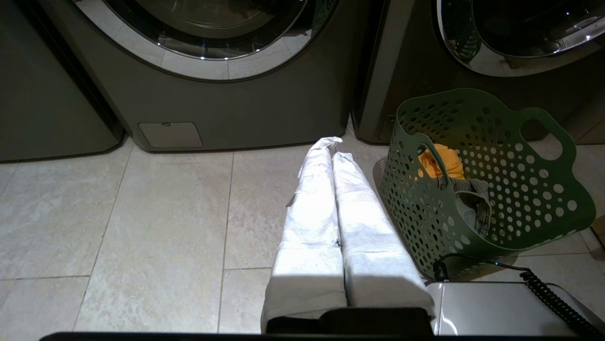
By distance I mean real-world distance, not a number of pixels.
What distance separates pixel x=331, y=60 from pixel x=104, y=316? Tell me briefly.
The Euclidean distance from pixel x=331, y=60 to pixel x=104, y=316 measures 81.9 cm.
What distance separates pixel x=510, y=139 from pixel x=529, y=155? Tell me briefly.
The Euclidean distance from pixel x=510, y=139 to pixel x=529, y=155 measures 5.8 cm.
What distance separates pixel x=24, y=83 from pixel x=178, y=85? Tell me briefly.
The Euclidean distance from pixel x=24, y=83 to pixel x=178, y=85 measures 36.1 cm.
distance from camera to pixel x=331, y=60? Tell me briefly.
Pixel x=331, y=60 appears at a camera distance of 76.3 cm.
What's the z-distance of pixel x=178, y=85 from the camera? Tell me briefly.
Pixel x=178, y=85 sits 76.5 cm from the camera.
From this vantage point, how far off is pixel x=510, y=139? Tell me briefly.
From the lens, pixel x=510, y=139 is about 71.0 cm away.
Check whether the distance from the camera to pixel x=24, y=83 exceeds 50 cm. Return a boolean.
true
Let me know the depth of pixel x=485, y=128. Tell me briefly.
The distance from the camera to pixel x=485, y=128 is 77.0 cm.
